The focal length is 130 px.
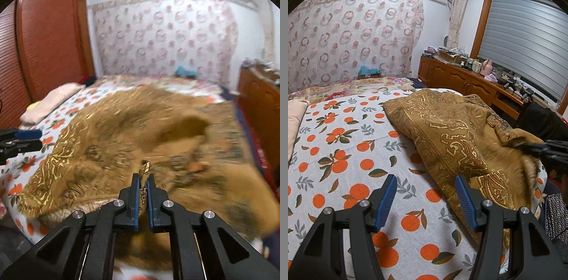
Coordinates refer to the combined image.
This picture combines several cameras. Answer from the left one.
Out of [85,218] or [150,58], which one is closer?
[85,218]

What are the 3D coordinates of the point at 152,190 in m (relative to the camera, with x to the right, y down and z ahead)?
(0.009, 0.037, 0.091)

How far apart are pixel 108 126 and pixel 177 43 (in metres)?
2.059

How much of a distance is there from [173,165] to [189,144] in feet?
0.186

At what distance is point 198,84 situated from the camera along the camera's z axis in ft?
3.953

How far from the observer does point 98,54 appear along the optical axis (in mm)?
1947

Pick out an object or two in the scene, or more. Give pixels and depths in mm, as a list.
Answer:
- brown cloth (124,133): 204 mm

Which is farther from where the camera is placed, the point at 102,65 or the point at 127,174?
the point at 102,65

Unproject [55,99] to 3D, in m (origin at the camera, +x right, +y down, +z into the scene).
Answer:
(-0.309, -0.149, 0.401)

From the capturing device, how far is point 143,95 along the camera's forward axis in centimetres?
29.2

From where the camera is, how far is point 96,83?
4.248 feet

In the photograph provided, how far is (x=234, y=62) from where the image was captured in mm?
1395

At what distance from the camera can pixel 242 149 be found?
0.165 metres

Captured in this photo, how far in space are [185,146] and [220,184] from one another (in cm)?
8.0

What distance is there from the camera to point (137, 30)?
1.541 meters

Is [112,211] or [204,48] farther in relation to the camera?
[204,48]

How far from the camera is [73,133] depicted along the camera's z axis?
0.170 m

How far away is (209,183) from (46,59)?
1279 millimetres
